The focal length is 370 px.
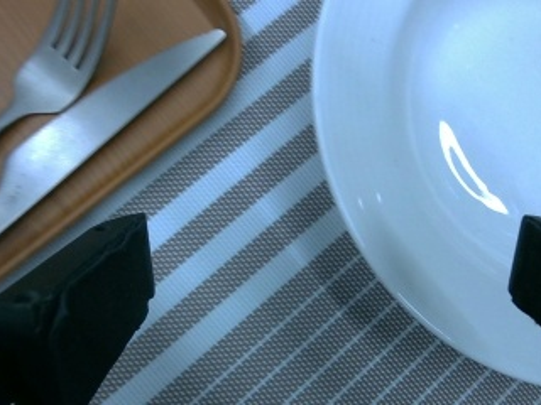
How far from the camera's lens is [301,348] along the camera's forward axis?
0.494 ft

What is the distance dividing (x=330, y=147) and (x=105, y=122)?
88mm

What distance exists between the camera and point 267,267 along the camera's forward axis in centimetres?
15.3

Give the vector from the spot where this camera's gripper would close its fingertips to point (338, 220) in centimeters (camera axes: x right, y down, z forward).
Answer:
(1.2, 0.1, 4.3)

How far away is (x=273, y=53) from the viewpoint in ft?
0.522

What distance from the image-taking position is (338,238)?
0.154m

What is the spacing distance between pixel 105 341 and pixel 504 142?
163 mm

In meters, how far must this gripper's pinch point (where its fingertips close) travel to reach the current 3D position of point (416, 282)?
0.040

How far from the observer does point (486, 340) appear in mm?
119

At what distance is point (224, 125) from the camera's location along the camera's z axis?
15.7 centimetres

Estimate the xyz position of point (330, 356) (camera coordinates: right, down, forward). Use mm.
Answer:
(25, 64, 151)

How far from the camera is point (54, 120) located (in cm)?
14.7

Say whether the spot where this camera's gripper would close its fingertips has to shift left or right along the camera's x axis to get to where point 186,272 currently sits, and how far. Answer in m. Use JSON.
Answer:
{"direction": "left", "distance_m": 0.051}

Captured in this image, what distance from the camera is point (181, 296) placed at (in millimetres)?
151

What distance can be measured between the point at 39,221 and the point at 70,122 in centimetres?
4.0

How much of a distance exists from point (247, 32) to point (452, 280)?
0.130 metres

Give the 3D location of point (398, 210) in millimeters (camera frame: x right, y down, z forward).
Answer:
(45, 3, 127)

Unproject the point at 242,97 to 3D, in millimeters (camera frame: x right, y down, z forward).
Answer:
(-12, -45, 158)

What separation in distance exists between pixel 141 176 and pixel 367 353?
0.119m

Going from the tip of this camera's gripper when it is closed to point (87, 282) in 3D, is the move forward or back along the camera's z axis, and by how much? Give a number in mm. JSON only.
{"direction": "back", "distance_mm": 47}

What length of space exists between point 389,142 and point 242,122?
6.2 centimetres

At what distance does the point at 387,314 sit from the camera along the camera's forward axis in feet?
0.500
